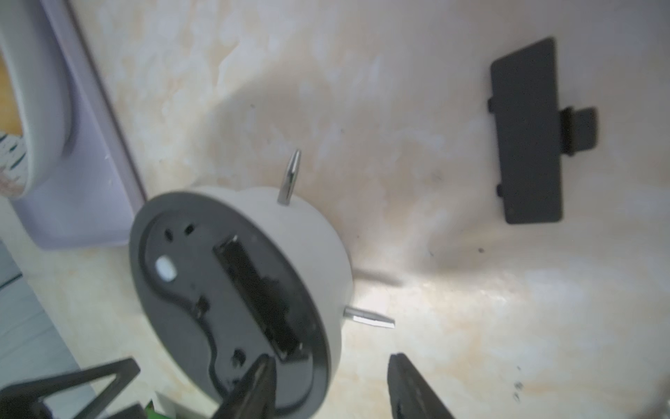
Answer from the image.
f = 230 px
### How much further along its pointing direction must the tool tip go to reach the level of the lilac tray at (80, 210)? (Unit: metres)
0.16 metres

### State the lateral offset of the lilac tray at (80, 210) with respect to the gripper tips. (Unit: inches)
10 inches left

